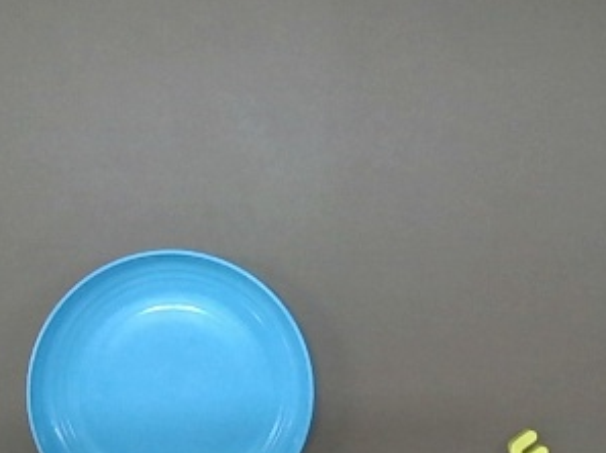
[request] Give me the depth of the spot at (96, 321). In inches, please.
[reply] Approximately 21.7 in.
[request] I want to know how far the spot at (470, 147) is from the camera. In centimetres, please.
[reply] Approximately 58.2 cm.
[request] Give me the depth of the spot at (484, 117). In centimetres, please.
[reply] Approximately 58.4 cm.
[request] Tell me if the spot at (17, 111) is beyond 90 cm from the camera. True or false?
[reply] False.
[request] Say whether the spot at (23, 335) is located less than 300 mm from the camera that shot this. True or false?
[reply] False.
